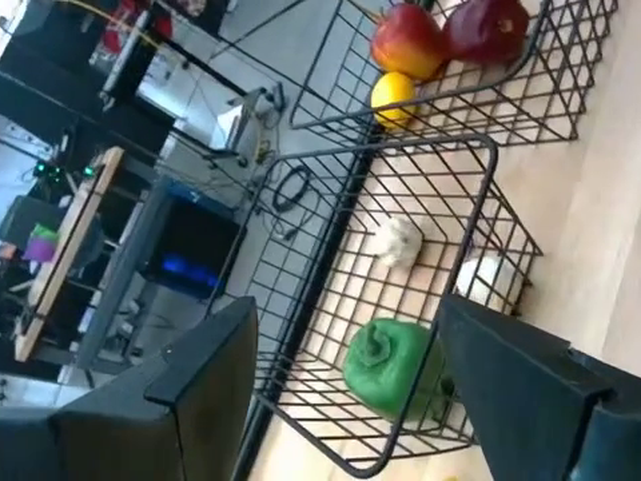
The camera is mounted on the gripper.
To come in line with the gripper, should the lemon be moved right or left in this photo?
left
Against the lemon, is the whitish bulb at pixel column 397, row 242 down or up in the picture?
down
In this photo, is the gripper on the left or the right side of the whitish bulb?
left
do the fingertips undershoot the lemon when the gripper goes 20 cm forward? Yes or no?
yes
